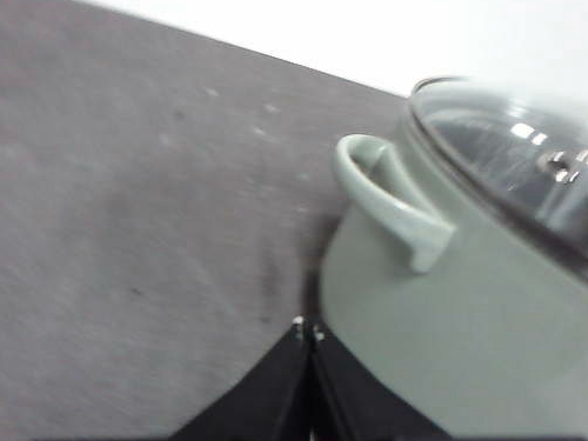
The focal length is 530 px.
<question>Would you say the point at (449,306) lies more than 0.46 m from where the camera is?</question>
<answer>no</answer>
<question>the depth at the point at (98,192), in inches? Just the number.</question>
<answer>13.7</answer>
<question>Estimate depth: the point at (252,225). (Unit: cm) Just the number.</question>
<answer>37.9</answer>
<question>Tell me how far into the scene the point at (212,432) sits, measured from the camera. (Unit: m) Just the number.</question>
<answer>0.080</answer>
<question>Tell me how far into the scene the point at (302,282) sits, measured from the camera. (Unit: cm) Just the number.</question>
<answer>34.6</answer>
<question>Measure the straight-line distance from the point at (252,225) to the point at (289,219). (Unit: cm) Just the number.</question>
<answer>3.7</answer>
